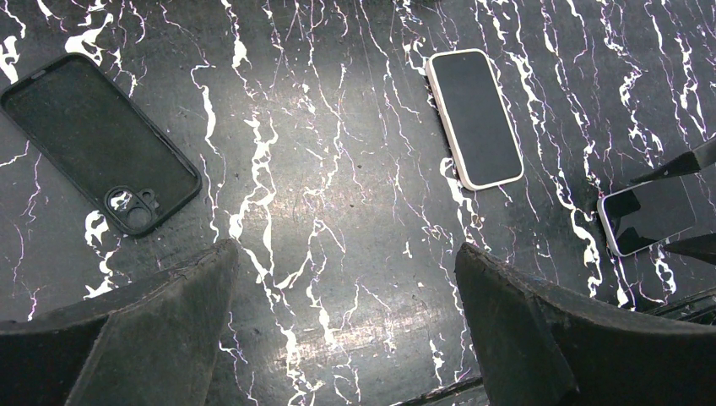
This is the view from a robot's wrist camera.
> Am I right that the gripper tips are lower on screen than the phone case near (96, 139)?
Yes
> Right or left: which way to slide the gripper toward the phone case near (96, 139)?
Left
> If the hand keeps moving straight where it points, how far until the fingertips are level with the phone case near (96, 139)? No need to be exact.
0.15 m
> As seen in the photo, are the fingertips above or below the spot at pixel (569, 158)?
Below
